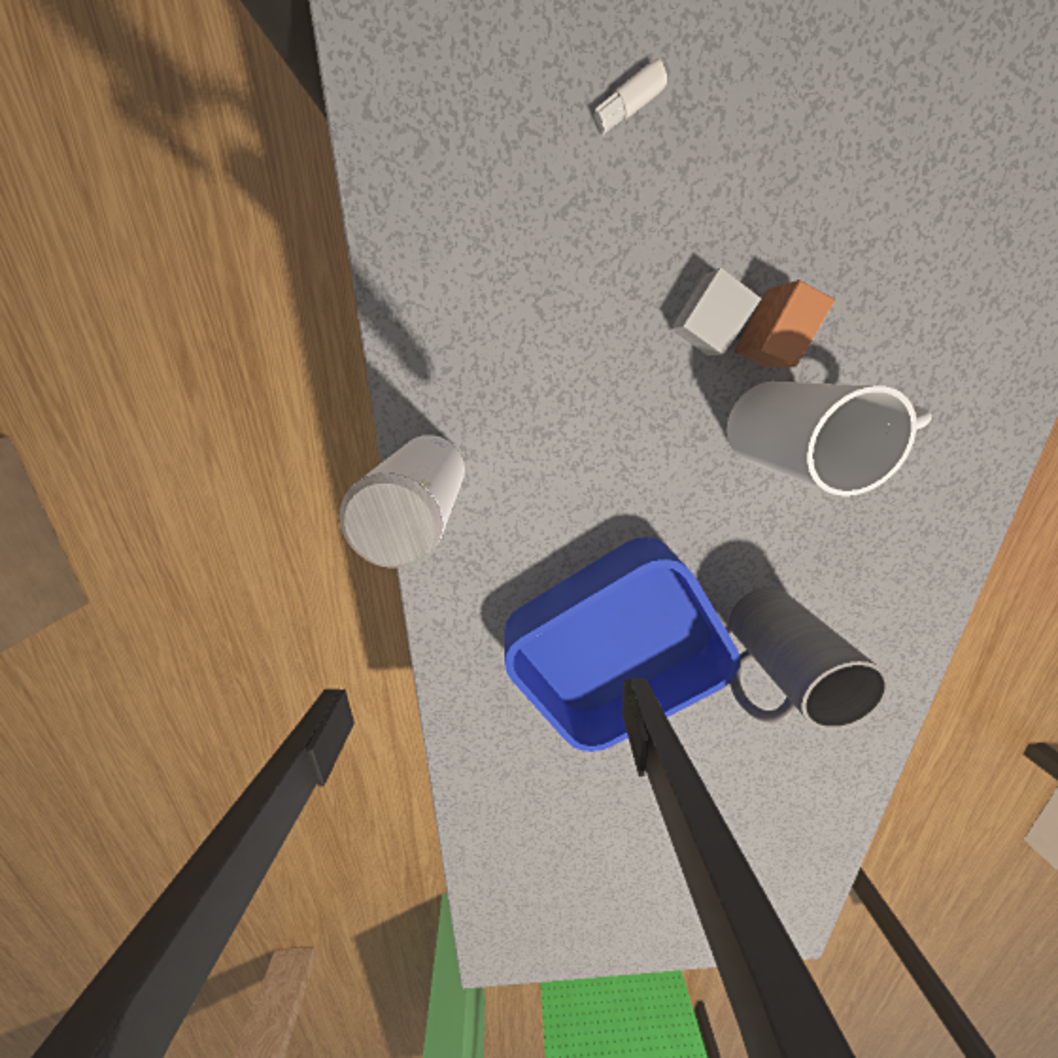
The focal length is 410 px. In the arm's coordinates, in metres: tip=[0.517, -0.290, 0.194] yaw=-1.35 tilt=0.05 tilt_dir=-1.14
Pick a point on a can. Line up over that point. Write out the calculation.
Can: at (403, 503)
Where the gripper would land: (496, 516)
Offset right in the picture ≈ -0.041 m
Offset up in the picture ≈ 0.057 m
Picture right, in the arm's axes = (cos(yaw), sin(yaw)) = (cos(-1.35), sin(-1.35)) = (0.219, -0.976)
Picture up, in the arm's axes = (-sin(yaw), cos(yaw)) = (0.976, 0.219)
Move = offset right * picture right + offset up * picture up = -0.041 * (0.219, -0.976) + 0.057 * (0.976, 0.219) = (0.047, 0.052) m
Target = tip + move = (0.517, -0.290) + (0.047, 0.052) = (0.564, -0.238) m
Distance to move = sqrt(0.047^2 + 0.052^2) = 0.070 m
Already lined up (within 0.02 m)? 0.070 >= 0.02, so no
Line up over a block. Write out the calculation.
Block: at (715, 312)
Where the gripper would land: (496, 516)
Offset right in the picture ≈ 0.160 m
Offset up in the picture ≈ 0.150 m
Picture right, in the arm's axes = (cos(yaw), sin(yaw)) = (cos(-1.35), sin(-1.35)) = (0.219, -0.976)
Picture up, in the arm's axes = (-sin(yaw), cos(yaw)) = (0.976, 0.219)
Move = offset right * picture right + offset up * picture up = 0.160 * (0.219, -0.976) + 0.150 * (0.976, 0.219) = (0.181, -0.123) m
Target = tip + move = (0.517, -0.290) + (0.181, -0.123) = (0.698, -0.413) m
Distance to move = sqrt(0.181^2 + (-0.123)^2) = 0.219 m
Already lined up (within 0.02 m)? 0.219 >= 0.02, so no
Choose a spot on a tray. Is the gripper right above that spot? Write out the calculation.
Tray: at (618, 643)
Where the gripper would land: (496, 516)
Offset right in the picture ≈ 0.111 m
Offset up in the picture ≈ -0.139 m
Picture right, in the arm's axes = (cos(yaw), sin(yaw)) = (cos(-1.35), sin(-1.35)) = (0.219, -0.976)
Picture up, in the arm's axes = (-sin(yaw), cos(yaw)) = (0.976, 0.219)
Move = offset right * picture right + offset up * picture up = 0.111 * (0.219, -0.976) + (-0.139) * (0.976, 0.219) = (-0.111, -0.139) m
Target = tip + move = (0.517, -0.290) + (-0.111, -0.139) = (0.406, -0.429) m
Distance to move = sqrt((-0.111)^2 + (-0.139)^2) = 0.178 m
Lined up (within 0.02 m)? 0.178 >= 0.02, so no
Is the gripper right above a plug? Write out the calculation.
Plug: at (631, 95)
Where the gripper would land: (496, 516)
Offset right in the picture ≈ 0.099 m
Offset up in the picture ≈ 0.270 m
Picture right, in the arm's axes = (cos(yaw), sin(yaw)) = (cos(-1.35), sin(-1.35)) = (0.219, -0.976)
Picture up, in the arm's axes = (-sin(yaw), cos(yaw)) = (0.976, 0.219)
Move = offset right * picture right + offset up * picture up = 0.099 * (0.219, -0.976) + 0.270 * (0.976, 0.219) = (0.285, -0.037) m
Target = tip + move = (0.517, -0.290) + (0.285, -0.037) = (0.802, -0.327) m
Distance to move = sqrt(0.285^2 + (-0.037)^2) = 0.287 m
Lined up (within 0.02 m)? 0.287 >= 0.02, so no
